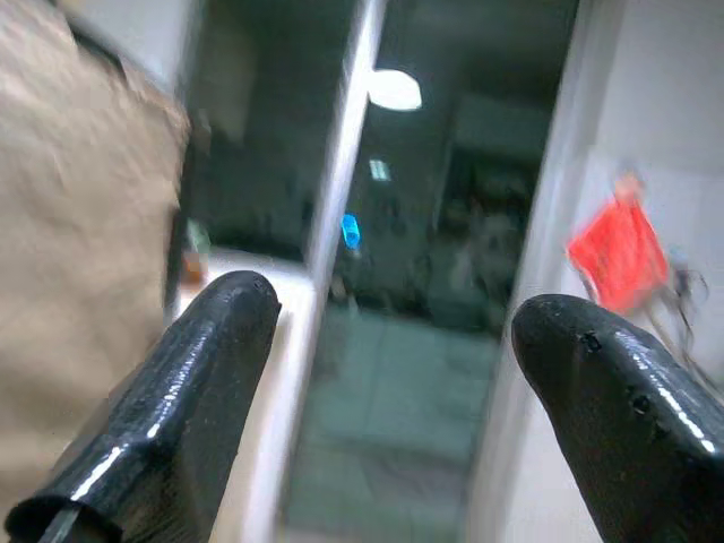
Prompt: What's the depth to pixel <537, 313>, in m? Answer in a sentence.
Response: Seen from the camera, pixel <537, 313> lies at a depth of 0.094 metres.

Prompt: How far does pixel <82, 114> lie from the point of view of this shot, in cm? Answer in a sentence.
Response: Relative to the camera, pixel <82, 114> sits at a depth of 34.8 centimetres.

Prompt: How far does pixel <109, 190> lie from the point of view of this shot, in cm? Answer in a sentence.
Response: In this image, the depth of pixel <109, 190> is roughly 38.9 centimetres.

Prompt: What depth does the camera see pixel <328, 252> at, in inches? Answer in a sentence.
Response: The estimated depth of pixel <328, 252> from the camera is 46.2 inches.

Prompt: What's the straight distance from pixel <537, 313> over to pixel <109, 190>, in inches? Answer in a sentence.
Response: A straight line from pixel <537, 313> to pixel <109, 190> would be 15.3 inches long.

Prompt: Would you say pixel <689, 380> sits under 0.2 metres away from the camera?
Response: Yes.

